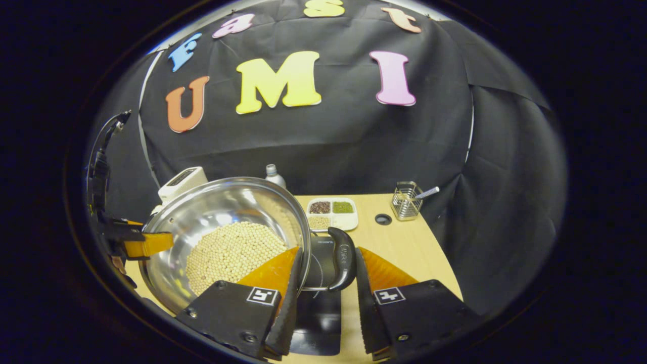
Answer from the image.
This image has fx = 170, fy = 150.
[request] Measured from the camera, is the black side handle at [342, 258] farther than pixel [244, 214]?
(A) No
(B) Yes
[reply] (A)
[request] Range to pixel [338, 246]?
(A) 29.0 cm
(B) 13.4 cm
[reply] (B)
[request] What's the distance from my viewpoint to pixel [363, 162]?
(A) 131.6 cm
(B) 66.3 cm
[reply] (B)
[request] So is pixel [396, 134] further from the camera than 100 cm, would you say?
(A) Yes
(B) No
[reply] (B)
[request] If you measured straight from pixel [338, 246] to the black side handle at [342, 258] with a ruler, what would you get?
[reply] 1.5 cm.
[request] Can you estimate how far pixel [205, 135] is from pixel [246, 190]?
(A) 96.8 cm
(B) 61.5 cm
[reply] (B)
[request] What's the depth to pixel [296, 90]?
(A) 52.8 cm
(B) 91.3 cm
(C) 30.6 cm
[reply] (A)
